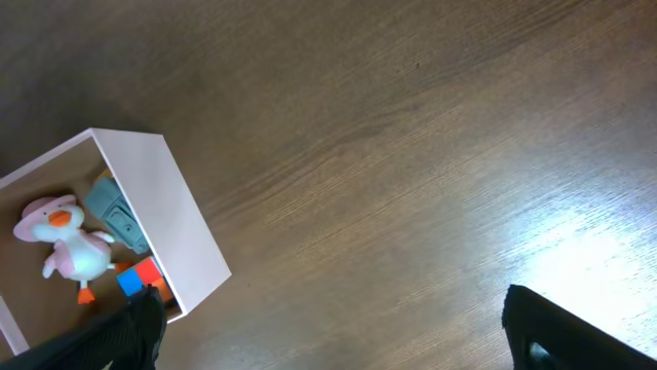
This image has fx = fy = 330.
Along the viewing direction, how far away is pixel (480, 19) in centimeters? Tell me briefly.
About 34.1 centimeters from the camera.
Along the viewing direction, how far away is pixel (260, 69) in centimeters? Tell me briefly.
About 37.1 centimeters from the camera.
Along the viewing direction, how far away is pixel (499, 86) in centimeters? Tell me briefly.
About 34.4 centimeters from the camera.
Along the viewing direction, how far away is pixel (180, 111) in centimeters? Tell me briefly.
About 38.6 centimeters from the camera.
